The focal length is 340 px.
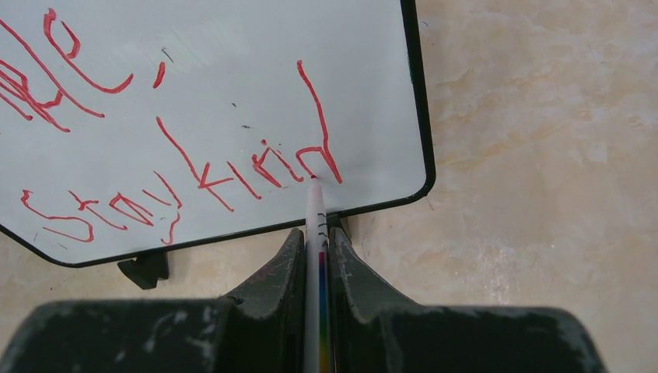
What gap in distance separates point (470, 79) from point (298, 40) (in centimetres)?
15.9

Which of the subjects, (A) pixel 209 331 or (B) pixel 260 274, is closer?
(A) pixel 209 331

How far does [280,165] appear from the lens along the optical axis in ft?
0.636

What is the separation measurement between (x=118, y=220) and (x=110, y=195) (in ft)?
0.084

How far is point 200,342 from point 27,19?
0.179 meters

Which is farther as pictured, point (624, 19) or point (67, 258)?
point (67, 258)

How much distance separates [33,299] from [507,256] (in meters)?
0.398

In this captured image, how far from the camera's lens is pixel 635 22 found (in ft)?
0.759

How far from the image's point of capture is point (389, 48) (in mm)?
148

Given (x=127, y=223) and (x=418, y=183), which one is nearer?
(x=418, y=183)

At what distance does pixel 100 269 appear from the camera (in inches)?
11.48

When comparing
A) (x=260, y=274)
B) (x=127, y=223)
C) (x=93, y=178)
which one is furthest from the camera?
(x=127, y=223)

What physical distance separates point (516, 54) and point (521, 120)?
51mm

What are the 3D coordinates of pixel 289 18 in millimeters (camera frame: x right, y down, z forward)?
(-16, -70, 139)

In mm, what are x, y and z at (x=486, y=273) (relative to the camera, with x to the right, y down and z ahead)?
(106, 58, 224)

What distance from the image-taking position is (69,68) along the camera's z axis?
15.5cm

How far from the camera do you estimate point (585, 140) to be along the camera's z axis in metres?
0.225

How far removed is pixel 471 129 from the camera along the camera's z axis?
0.798ft

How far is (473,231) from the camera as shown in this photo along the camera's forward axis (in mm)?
230

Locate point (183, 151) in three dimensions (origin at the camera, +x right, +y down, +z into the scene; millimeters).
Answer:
(-81, -20, 188)

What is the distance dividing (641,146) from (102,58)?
31.6 cm

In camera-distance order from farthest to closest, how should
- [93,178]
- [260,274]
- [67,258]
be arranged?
1. [67,258]
2. [93,178]
3. [260,274]

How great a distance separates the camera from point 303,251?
108mm
